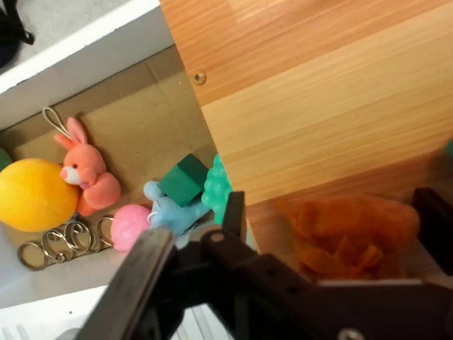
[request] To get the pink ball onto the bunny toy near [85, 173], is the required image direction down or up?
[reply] up
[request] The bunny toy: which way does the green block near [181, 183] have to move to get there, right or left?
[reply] left
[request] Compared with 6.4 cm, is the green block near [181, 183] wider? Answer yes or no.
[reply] No
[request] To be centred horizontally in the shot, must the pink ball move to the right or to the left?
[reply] right
